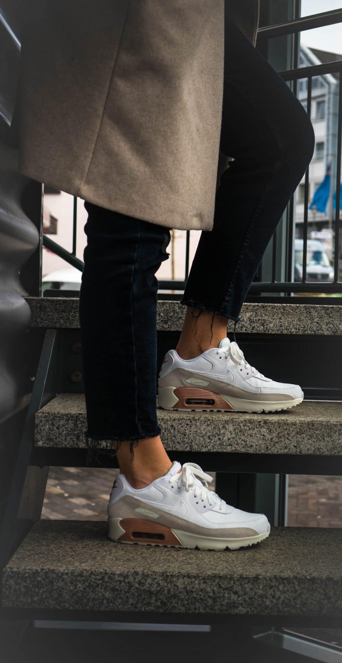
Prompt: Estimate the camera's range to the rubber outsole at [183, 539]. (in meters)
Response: Looks like 1.25 metres.

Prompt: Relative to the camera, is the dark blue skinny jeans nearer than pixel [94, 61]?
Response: No

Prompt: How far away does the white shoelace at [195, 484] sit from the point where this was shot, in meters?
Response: Around 1.27 metres.

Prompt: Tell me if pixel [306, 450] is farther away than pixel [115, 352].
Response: Yes

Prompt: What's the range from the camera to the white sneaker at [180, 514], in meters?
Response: It's about 1.23 metres away.

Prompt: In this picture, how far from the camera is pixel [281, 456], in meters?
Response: Around 1.39 metres.

